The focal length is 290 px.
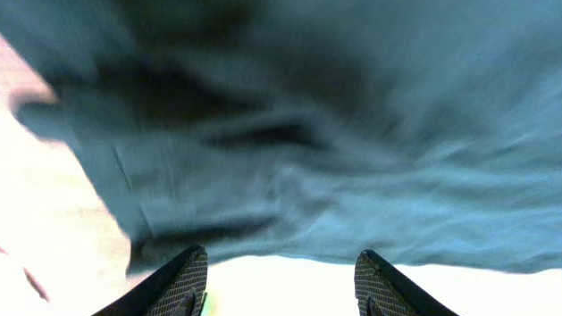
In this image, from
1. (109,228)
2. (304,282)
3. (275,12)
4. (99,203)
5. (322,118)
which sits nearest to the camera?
(275,12)

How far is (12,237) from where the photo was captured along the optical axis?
20.5 cm

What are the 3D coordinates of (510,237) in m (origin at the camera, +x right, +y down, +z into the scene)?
(0.151, 0.052, 0.187)

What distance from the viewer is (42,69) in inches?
4.33

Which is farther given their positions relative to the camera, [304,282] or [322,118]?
[304,282]

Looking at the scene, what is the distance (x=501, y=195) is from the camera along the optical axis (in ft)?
0.51

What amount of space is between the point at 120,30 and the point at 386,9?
8.9cm

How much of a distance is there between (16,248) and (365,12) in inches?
11.04

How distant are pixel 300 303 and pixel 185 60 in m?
0.26

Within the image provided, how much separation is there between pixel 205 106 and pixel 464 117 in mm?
109

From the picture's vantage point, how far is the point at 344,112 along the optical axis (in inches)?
4.74

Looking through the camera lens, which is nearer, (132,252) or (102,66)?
(102,66)

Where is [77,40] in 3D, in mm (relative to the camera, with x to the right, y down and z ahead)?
(-72, -41, 102)

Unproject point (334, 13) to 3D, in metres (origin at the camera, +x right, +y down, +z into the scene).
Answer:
(0.017, -0.047, 0.093)

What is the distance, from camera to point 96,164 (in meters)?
0.15

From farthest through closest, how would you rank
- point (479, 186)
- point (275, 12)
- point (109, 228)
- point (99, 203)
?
point (109, 228), point (99, 203), point (479, 186), point (275, 12)

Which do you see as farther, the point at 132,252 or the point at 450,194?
the point at 132,252

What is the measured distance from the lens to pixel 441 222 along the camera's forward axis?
177 mm

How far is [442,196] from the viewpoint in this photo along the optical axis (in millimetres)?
159

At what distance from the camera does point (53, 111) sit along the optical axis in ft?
0.41

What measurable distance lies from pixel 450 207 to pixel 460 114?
0.07 m

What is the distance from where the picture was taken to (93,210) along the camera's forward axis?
0.18 metres

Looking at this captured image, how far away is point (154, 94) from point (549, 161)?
184 mm
